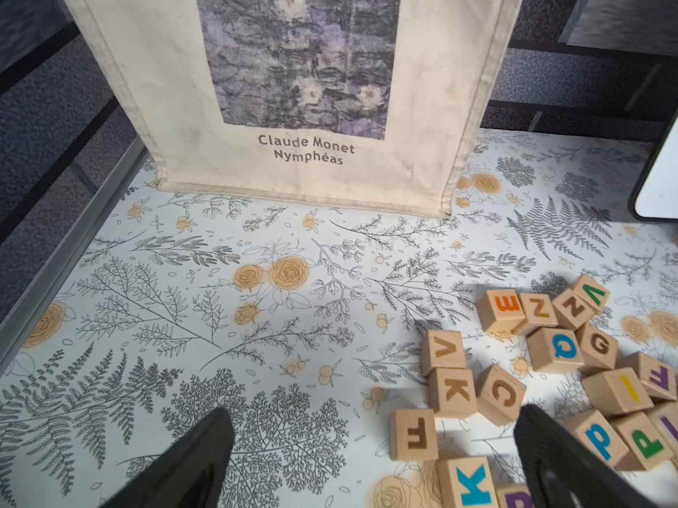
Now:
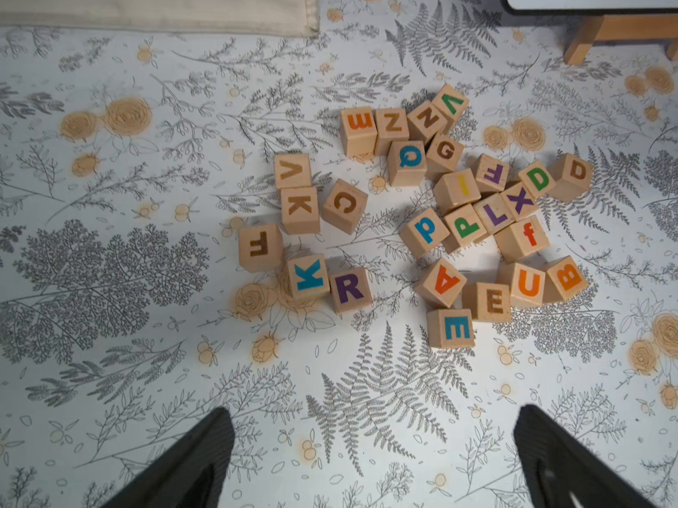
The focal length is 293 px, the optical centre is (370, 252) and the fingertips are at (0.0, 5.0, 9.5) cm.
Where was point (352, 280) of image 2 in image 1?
[525, 502]
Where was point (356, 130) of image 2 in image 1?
[504, 312]
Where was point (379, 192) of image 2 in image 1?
[523, 377]
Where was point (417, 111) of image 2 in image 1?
[561, 299]
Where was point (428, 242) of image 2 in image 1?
[606, 458]
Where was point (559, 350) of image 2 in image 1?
out of view
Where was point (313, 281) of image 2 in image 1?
[479, 496]
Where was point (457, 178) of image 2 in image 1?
[621, 378]
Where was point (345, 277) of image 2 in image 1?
[516, 495]
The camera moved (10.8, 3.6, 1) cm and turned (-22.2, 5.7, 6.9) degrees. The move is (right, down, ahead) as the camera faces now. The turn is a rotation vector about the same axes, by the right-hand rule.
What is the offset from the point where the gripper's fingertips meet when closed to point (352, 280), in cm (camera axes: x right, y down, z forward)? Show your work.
Same point in image 1: (525, 502)
Lens distortion: small
With the camera's turn undone = (525, 502) rotated by (22.2, -5.7, -6.9) degrees = (481, 330)
Disparity in x = 481 - 352 = 129 px
Pixels from centre = 481 - 370 = 111 px
Depth = (focal length * move right - pixels from centre * move ahead) / disparity = (293 * 10.8 - 111 * 1) / 129 = (3164.4 - 111) / 129 = 3053.4 / 129 = 23.7 cm
Right of the camera ~ -1.4 cm
Down from the camera ~ 2.1 cm
Offset = (right, down, depth) - fingertips = (-1.4, 2.1, 23.7) - (0.0, 5.0, 9.5) = (-1.4, -2.9, 14.2) cm
Between the fingers? no
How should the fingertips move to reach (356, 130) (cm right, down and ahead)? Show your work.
Same point in image 1: (504, 312)
Lens distortion: small
With the camera's turn undone = (504, 312) rotated by (22.2, -5.7, -6.9) degrees = (470, 183)
Disparity in x = 470 - 356 = 114 px
Pixels from centre = 470 - 370 = 100 px
Depth = (focal length * move right - pixels from centre * move ahead) / disparity = (293 * 10.8 - 100 * 1) / 114 = (3164.4 - 100) / 114 = 3064.4 / 114 = 26.9 cm
Right of the camera ~ -1.3 cm
Down from the camera ~ -10.5 cm
Offset = (right, down, depth) - fingertips = (-1.3, -10.5, 26.9) - (0.0, 5.0, 9.5) = (-1.3, -15.5, 17.4) cm
Between the fingers? no
